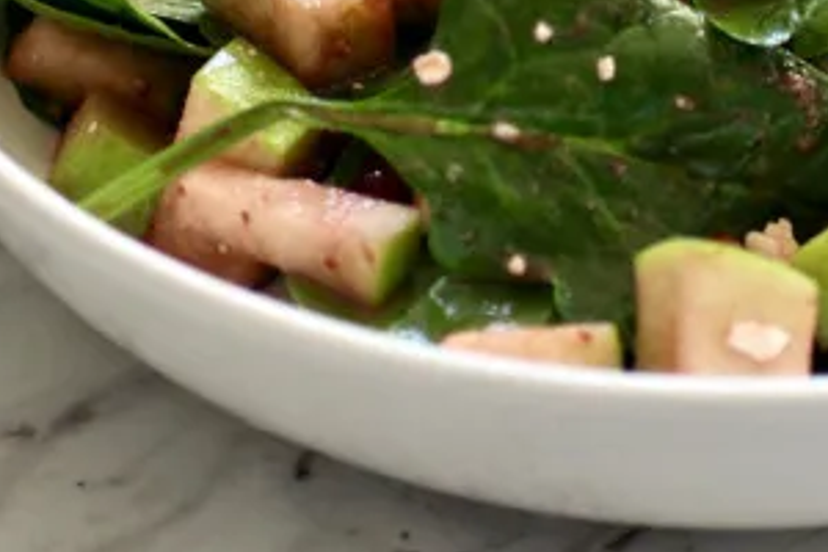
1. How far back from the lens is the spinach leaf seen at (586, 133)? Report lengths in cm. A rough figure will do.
I'd estimate 40 centimeters.
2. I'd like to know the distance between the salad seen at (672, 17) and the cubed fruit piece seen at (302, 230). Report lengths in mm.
I get 45 millimeters.
